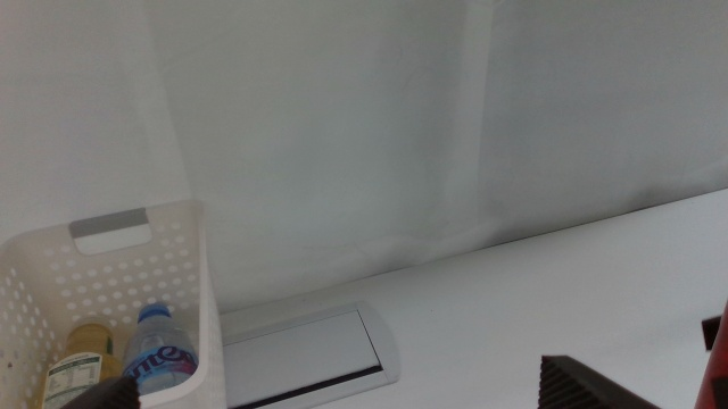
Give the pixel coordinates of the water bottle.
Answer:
[159, 355]

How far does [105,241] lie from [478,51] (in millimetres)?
391

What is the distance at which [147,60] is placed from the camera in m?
0.421

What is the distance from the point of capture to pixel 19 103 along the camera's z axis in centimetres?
41.2

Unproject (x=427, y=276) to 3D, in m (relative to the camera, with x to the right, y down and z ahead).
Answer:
(0.065, 0.077, 0.578)

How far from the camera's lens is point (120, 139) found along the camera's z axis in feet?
1.467

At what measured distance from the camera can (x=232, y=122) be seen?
46.9cm

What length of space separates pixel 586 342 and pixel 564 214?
0.692 ft

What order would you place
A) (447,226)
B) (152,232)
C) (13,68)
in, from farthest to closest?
(447,226), (152,232), (13,68)

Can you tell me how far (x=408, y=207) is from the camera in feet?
1.868

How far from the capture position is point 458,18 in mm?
472

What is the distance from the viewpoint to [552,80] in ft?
1.733

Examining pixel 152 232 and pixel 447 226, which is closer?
pixel 152 232

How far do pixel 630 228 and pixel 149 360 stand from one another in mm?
515

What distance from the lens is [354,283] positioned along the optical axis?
1.934ft

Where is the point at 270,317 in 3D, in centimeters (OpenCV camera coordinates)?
(-10.8, 11.8, 55.9)

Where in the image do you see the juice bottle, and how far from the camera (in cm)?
[74,366], 41.6 cm

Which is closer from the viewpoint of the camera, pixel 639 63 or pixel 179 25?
pixel 179 25

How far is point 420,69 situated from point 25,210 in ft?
1.241
